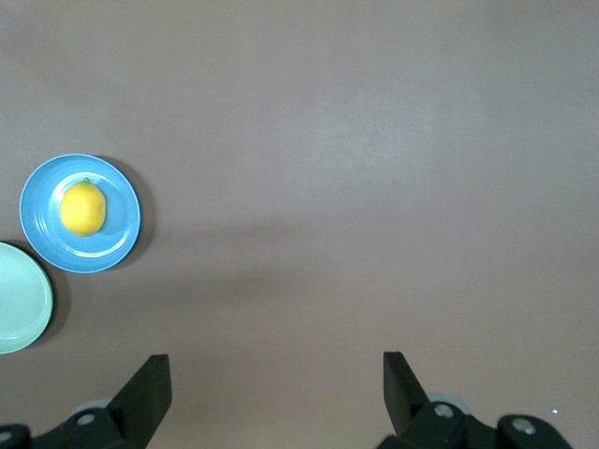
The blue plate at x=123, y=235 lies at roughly 61.3 centimeters from the camera.
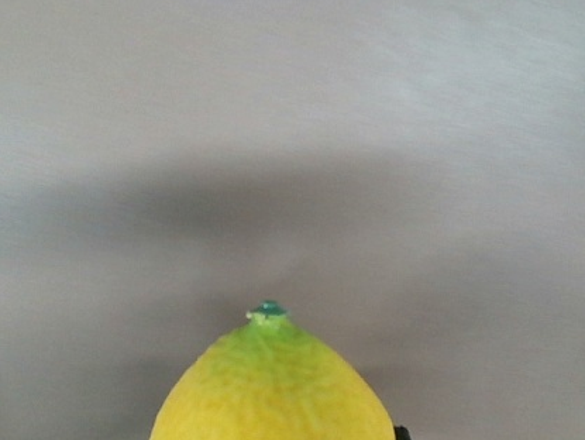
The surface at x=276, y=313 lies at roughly 14.4 centimeters from the camera.
